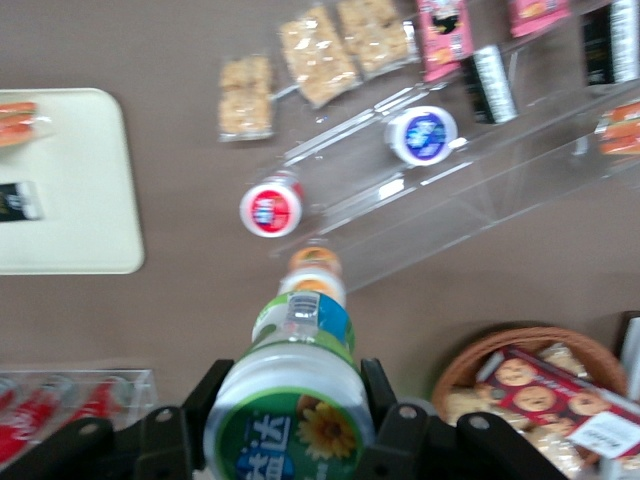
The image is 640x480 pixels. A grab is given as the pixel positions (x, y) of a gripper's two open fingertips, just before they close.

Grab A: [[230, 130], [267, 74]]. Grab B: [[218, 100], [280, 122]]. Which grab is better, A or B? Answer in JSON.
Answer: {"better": "B", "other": "too_narrow"}

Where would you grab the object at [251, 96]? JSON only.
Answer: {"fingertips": [[217, 99], [279, 96]]}

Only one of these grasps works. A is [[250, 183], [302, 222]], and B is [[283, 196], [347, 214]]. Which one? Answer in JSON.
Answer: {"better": "A", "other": "finger_hits_object"}

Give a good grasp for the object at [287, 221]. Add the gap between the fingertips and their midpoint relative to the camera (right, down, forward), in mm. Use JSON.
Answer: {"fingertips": [[246, 182], [304, 226]], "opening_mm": 78, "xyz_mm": [-52, -39, 416]}

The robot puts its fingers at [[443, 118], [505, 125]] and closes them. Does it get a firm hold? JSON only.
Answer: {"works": false, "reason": "slips"}

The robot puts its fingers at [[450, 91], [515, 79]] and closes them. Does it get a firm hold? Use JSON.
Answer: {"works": true}

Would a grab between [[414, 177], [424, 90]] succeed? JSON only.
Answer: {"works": true}

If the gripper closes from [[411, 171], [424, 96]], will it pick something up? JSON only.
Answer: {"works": true}

